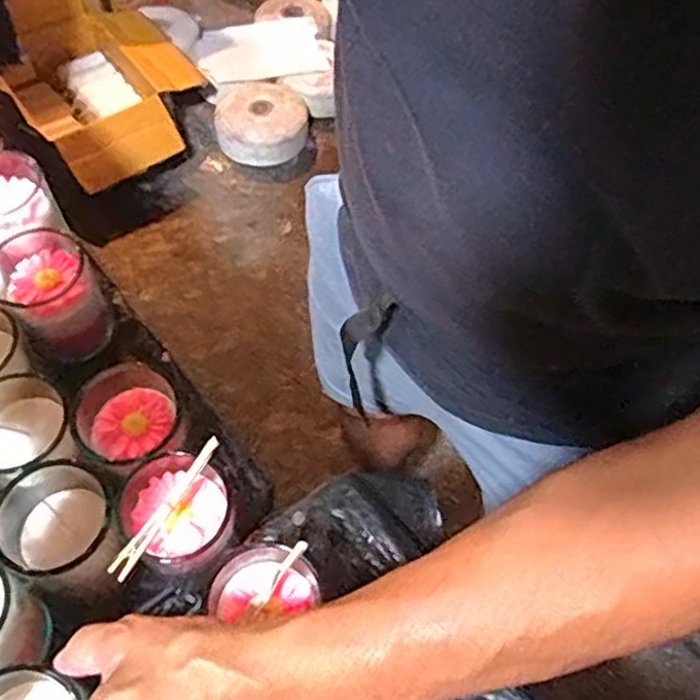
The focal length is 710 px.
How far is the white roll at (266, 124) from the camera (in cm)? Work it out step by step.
Endpoints: (213, 124), (308, 124)
True size ≈ 22.8 cm
Size in pixels = 308 - 213 = 95 px
Depth = focal length * true size / size in pixels = 710 * 22.8 / 95 = 170.4 cm
